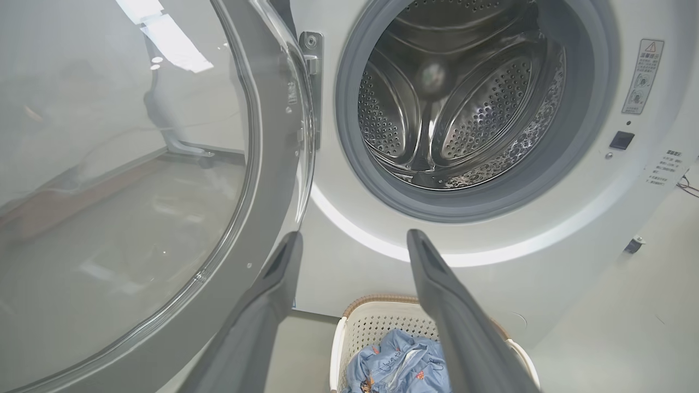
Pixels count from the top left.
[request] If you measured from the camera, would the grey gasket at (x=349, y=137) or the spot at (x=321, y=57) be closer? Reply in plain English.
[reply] Should be the spot at (x=321, y=57).
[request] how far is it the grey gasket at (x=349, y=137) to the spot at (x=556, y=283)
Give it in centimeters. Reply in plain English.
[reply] About 35.7 cm, straight-line.
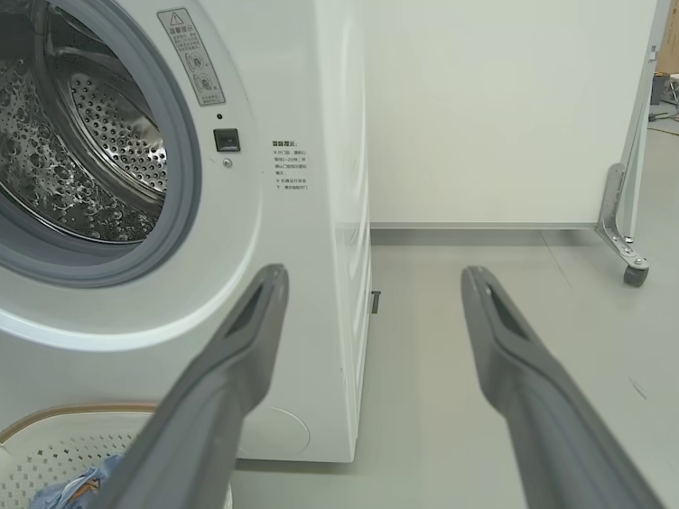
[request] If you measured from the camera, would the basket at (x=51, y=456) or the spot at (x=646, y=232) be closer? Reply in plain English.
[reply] Should be the basket at (x=51, y=456).
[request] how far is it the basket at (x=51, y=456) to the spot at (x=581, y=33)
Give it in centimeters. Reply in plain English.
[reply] About 112.5 cm, straight-line.
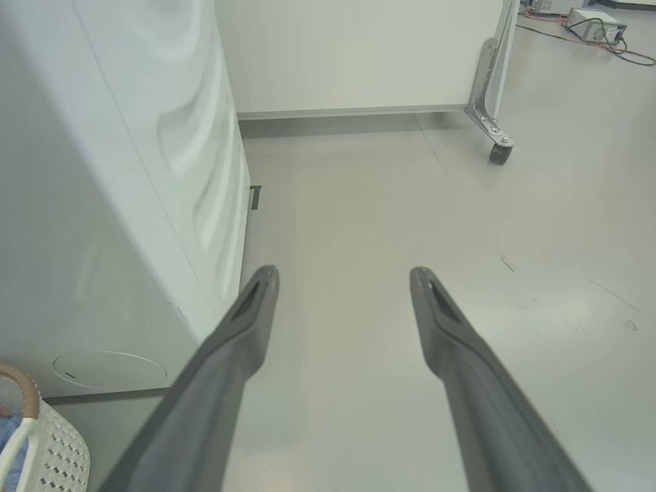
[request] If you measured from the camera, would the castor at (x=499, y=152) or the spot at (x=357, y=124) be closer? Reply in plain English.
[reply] Should be the castor at (x=499, y=152).
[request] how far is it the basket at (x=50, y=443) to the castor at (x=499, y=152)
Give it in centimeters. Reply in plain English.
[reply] About 89.4 cm, straight-line.
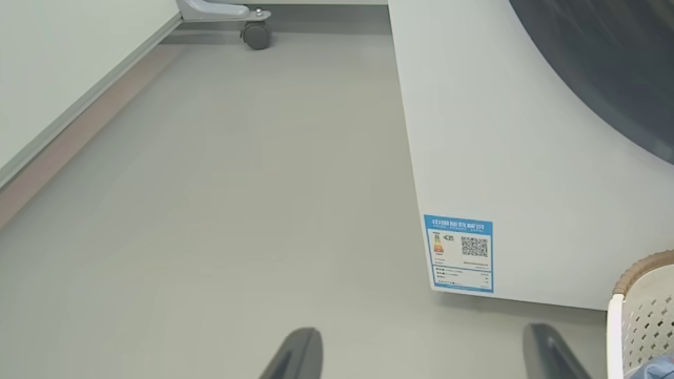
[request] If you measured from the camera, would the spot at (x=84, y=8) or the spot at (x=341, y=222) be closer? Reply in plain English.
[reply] Should be the spot at (x=341, y=222).
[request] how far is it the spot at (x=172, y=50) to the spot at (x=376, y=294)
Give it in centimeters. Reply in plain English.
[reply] About 68.8 cm, straight-line.
